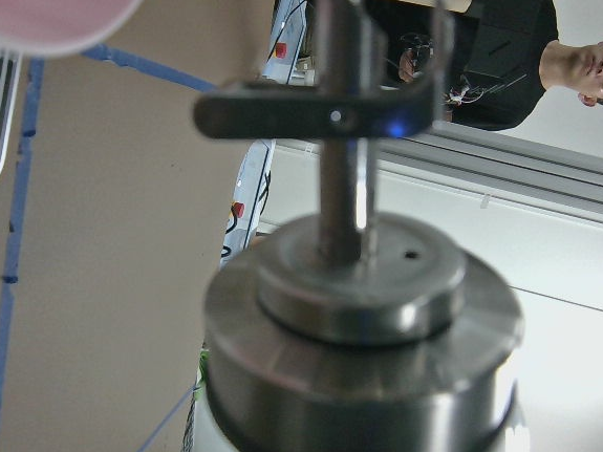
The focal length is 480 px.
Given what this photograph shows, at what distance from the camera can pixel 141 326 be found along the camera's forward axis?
449mm

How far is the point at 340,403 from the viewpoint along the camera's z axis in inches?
4.23

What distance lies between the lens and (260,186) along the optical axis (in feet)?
3.650

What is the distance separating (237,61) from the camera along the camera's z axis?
0.519m

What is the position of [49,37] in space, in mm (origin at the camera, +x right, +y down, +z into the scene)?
(-38, -28, 72)

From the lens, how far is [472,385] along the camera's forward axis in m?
0.112

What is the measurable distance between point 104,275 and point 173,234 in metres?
0.118

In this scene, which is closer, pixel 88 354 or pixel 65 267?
pixel 65 267

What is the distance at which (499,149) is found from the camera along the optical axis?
569 millimetres

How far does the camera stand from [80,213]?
0.304 m

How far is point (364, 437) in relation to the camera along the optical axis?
10.9cm

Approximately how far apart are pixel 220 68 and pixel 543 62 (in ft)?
3.974

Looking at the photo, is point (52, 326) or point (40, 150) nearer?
point (40, 150)

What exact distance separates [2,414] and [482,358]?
0.281 metres

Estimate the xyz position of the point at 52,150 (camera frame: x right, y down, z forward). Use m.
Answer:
(-0.135, -0.041, 0.262)

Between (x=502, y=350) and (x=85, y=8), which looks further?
(x=502, y=350)

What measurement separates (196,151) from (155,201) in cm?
8.4

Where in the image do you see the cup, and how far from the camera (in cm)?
[55, 5], 7.7 cm
